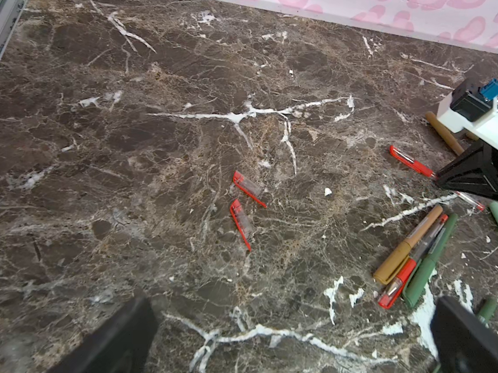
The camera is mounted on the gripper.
Q1. Is the green cap at pixel x=419, y=281 positioned to the left or right of the gripper in this frame?
A1. Right, as far as I can tell.

Q2. Work out how far left or right the tan cap at pixel x=392, y=268 is from the claw.
A2. Just about 11.7 cm to the right.

